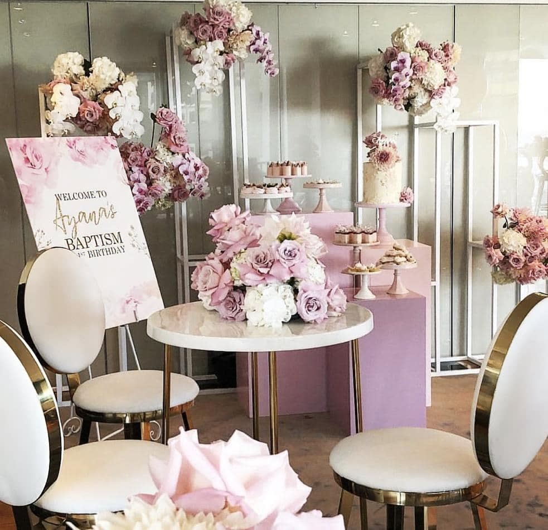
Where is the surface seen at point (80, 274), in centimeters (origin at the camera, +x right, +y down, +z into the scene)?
(-68, 3, 262)

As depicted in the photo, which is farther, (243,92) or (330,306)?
(243,92)

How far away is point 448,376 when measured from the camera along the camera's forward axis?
4.80 m

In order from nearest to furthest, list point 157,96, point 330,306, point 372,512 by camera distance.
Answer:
point 330,306 < point 372,512 < point 157,96

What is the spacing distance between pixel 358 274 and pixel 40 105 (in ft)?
6.05

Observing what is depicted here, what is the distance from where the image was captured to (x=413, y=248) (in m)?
4.29

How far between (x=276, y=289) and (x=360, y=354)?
1.48 meters

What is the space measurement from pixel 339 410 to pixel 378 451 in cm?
194

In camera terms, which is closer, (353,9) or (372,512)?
(372,512)

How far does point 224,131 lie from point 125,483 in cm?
312

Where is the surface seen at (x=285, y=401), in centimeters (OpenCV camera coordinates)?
(6, 74, 408)

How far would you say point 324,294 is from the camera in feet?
7.45

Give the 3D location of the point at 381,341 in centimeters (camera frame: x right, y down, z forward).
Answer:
(52, 37, 364)

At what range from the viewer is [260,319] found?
222 cm

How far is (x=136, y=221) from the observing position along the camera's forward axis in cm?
351

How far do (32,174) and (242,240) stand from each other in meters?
1.38

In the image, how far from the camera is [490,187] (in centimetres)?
496

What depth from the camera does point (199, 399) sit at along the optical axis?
4.43 m

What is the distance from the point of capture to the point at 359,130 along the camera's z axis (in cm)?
471

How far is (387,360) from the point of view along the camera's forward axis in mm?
3654

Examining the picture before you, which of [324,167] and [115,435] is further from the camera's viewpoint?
[324,167]

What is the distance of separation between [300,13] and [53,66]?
1.67m

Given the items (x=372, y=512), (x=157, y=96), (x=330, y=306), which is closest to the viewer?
(x=330, y=306)
